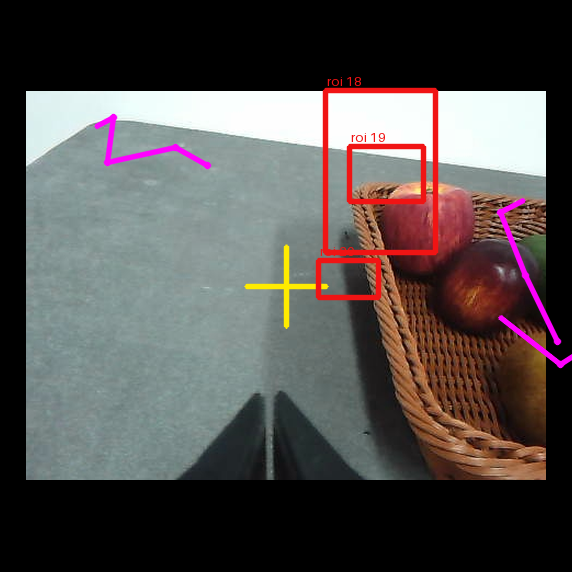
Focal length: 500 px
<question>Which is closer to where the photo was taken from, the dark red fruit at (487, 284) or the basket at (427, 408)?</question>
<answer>Should be the basket.</answer>
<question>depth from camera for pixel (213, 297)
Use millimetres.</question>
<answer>360 mm, roughly.</answer>
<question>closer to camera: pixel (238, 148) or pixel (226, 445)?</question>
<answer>Pixel (226, 445), by the look of it.</answer>
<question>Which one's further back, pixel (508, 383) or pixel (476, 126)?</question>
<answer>That's pixel (476, 126).</answer>
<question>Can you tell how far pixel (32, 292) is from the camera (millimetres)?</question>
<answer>About 336 mm.</answer>
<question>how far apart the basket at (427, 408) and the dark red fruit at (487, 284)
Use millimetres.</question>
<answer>141 mm or so.</answer>
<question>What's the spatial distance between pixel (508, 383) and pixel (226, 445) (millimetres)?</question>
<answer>It's about 223 mm.</answer>
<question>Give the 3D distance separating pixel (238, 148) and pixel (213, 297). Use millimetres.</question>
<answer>I'd say 359 mm.</answer>
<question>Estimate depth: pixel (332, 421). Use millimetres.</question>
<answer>Around 275 mm.</answer>
